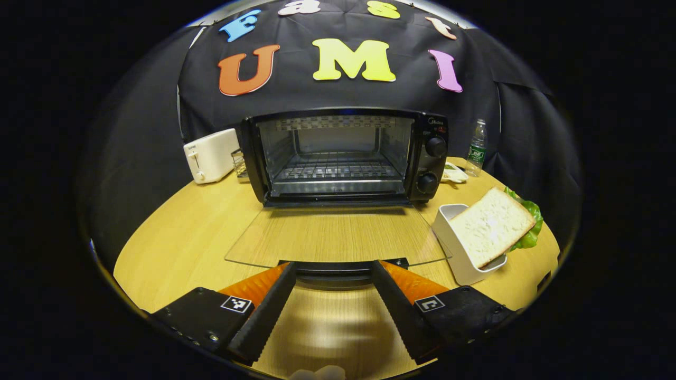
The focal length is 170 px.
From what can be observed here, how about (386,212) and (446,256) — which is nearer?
(446,256)

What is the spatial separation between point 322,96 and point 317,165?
364 mm

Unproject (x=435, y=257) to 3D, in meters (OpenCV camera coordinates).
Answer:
(0.134, 0.096, 0.184)

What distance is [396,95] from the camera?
0.505 m

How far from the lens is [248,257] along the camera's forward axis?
0.197 m

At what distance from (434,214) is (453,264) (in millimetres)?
128

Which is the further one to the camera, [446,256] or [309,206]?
[309,206]

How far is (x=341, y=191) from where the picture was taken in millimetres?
282

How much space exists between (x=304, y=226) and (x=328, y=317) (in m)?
0.163

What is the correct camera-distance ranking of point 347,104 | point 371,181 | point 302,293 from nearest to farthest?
point 302,293, point 371,181, point 347,104

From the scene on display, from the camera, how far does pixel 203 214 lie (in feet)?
0.925

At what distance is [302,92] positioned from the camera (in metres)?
0.498

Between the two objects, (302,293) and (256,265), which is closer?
(302,293)

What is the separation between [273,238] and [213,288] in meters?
0.132

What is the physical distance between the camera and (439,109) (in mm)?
523

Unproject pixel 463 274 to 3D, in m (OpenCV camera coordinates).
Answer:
(0.148, 0.105, 0.131)

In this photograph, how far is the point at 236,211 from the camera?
0.294m

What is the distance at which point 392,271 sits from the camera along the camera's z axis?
11.9cm

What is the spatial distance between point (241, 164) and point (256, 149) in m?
0.226

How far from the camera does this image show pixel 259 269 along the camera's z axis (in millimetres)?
182

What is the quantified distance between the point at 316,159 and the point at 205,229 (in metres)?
0.310

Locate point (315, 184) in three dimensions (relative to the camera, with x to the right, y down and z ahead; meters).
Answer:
(-0.036, -0.018, 0.282)

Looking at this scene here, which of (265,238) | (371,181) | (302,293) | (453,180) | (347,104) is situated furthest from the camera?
(347,104)
